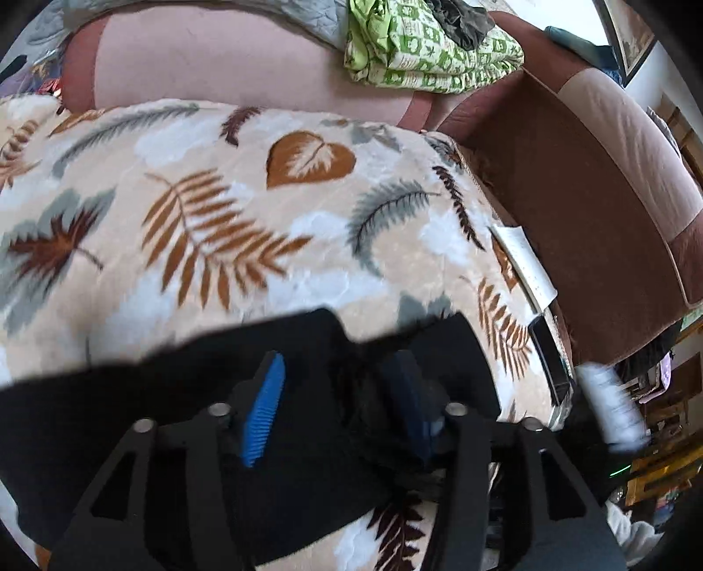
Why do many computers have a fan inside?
The fan moves air through the computer to keep its parts from overheating.
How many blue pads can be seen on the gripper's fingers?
Two
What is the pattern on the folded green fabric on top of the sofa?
White and green printed shapes
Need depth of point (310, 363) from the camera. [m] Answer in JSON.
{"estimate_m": 0.178}
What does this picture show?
A gripper is held over black cloth on a leaf-patterned blanket, with a pink and brown sofa around it and folded fabric on top.
